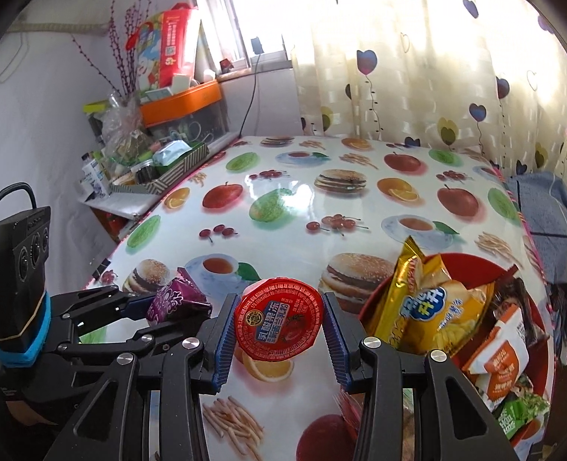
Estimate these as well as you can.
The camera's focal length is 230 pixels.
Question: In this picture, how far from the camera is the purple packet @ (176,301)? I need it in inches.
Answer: roughly 5.2 in

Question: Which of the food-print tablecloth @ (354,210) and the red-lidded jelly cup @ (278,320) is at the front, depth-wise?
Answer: the red-lidded jelly cup

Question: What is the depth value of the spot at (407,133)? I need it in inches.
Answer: roughly 18.8 in

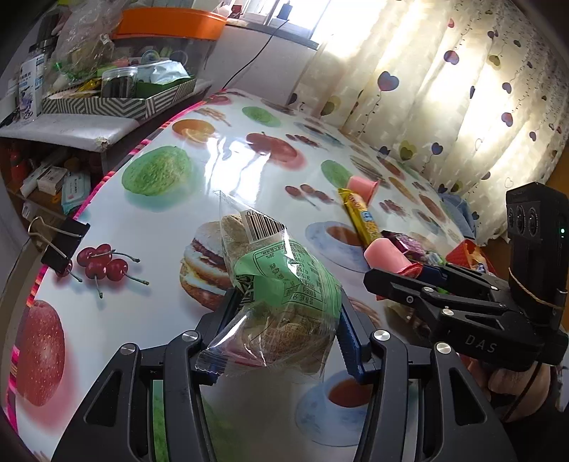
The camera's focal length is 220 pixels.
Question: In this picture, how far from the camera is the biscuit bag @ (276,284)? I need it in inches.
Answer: roughly 3.2 in

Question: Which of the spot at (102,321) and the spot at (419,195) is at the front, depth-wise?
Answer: the spot at (102,321)

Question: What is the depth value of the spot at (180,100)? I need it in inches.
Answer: roughly 14.7 in

